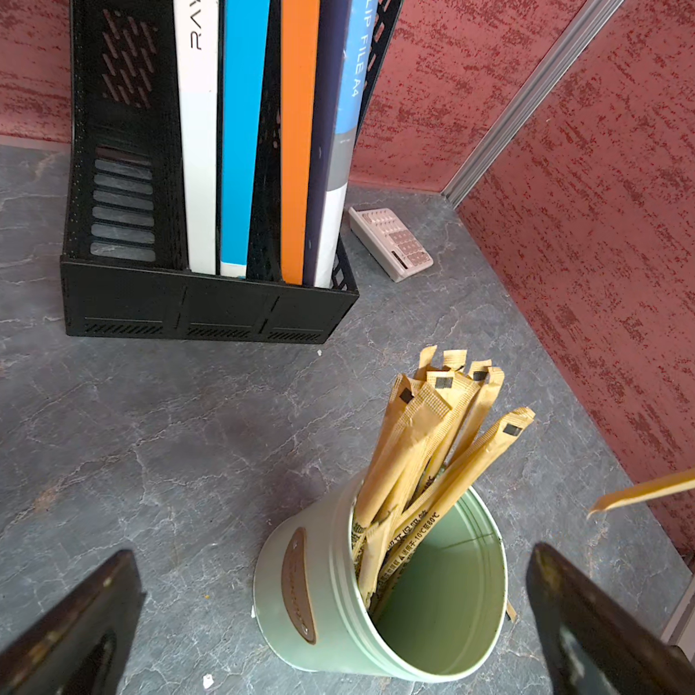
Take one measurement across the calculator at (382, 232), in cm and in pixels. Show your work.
True span ≈ 11.8 cm
Endpoints: (364, 210), (415, 272)
Apparent span = √((415 − 364)² + (272 − 210)²) = 80 px
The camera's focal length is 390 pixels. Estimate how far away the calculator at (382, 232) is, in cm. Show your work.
Depth = focal length × true span / apparent span = 390 × 11.8 / 80 = 57.5 cm
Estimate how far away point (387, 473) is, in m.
0.179
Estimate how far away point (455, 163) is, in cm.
79.7
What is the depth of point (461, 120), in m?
0.699
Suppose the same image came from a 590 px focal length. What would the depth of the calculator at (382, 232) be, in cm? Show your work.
Depth = focal length × true span / apparent span = 590 × 11.8 / 80 = 87.0 cm
